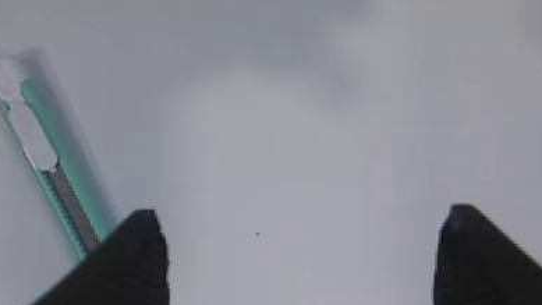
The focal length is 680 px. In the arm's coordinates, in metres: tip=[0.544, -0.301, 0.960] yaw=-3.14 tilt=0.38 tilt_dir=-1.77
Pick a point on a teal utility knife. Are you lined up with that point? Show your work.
Teal utility knife: at (43, 144)
Spot straight below the gripper: (258, 119)
Error right in the picture ≈ -0.086 m
Error up in the picture ≈ -0.008 m
Picture right, in the arm's axes = (cos(yaw), sin(yaw)) = (cos(-3.14), sin(-3.14)) = (-1.000, -0.002)
Picture up, in the arm's axes = (-sin(yaw), cos(yaw)) = (0.002, -1.000)
Move = error right × picture right + error up × picture up = -0.086 × (-1.000, -0.002) + (-0.008) × (0.002, -1.000) = (0.086, 0.008) m
Target = tip + move = (0.544, -0.301) + (0.086, 0.008) = (0.630, -0.293) m
Distance to move = √(0.086² + 0.008²) = 0.086 m
Lined up (within 0.02 m)? 0.086 ≥ 0.02, so no
